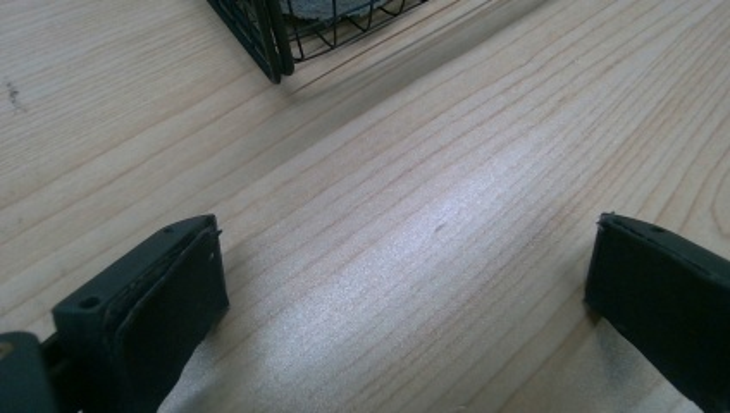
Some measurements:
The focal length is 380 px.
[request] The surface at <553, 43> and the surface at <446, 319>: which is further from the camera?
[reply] That's the surface at <553, 43>.
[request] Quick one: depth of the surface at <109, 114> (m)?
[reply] That's 0.122 meters.
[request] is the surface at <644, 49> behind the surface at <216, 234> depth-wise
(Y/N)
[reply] Y.
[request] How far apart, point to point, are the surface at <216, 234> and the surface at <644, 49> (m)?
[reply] About 0.155 meters.
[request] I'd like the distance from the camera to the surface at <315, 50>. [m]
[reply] Around 0.133 meters.
